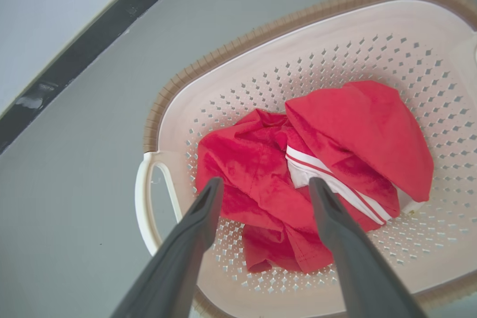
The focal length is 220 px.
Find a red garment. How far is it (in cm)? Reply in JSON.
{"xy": [349, 126], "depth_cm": 19.1}
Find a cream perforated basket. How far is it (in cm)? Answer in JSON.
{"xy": [406, 43], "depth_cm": 17.7}
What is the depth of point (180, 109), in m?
0.207
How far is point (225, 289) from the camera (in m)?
0.198
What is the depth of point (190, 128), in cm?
22.6
